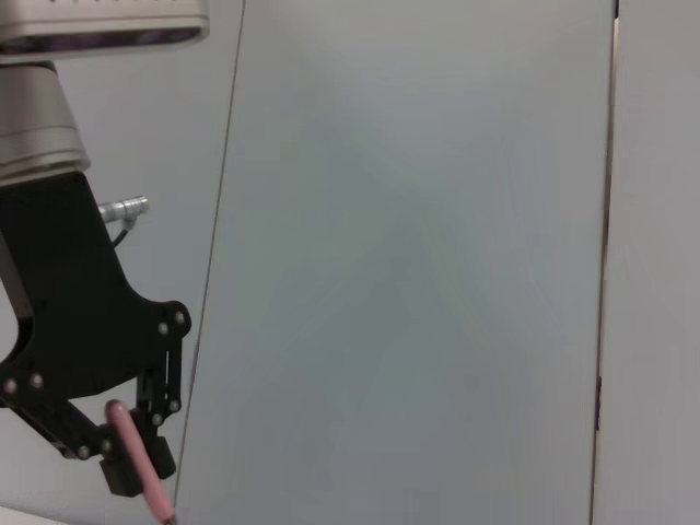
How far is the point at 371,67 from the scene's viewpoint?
685 millimetres

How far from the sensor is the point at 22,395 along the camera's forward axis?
1.022 ft

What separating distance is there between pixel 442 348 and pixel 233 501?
25.5 cm

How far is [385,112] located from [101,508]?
50.6 centimetres

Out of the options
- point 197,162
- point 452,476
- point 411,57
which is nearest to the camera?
point 452,476

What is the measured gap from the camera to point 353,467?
0.610 m

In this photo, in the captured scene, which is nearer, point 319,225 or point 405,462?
point 405,462

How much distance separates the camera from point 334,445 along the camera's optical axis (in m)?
0.621

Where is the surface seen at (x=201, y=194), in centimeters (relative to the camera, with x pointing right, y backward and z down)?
(-17.2, -73.2, -7.7)

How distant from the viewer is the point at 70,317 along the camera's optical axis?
1.055 ft

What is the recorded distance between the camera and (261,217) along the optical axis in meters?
0.698

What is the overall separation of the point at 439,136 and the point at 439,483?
322mm

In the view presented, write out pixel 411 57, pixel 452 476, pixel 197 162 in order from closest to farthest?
1. pixel 452 476
2. pixel 411 57
3. pixel 197 162

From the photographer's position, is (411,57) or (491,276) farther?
(411,57)

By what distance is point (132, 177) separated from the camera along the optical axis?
30.34 inches

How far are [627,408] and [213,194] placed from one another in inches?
18.16

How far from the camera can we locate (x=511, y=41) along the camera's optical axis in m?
0.633

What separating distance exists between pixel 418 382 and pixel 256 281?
201 millimetres

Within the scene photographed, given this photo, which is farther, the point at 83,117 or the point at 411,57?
the point at 83,117

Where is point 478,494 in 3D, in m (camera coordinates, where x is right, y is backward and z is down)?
(0.103, -0.566, 0.196)

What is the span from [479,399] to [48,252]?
0.387 meters

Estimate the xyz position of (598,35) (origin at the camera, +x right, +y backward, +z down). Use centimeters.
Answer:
(21.8, -60.4, -20.6)

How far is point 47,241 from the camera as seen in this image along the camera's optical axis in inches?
12.39
